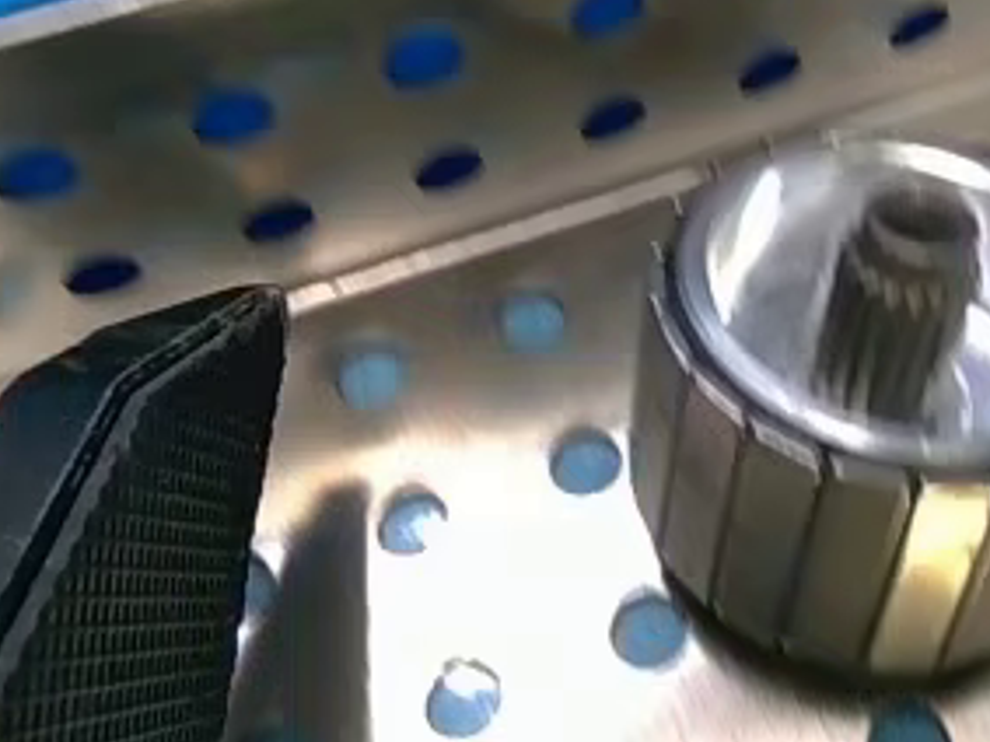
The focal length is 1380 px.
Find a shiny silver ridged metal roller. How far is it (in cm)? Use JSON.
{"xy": [893, 379], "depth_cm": 8.9}
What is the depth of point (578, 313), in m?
0.123
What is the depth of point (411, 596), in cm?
10.9
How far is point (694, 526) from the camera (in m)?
0.099
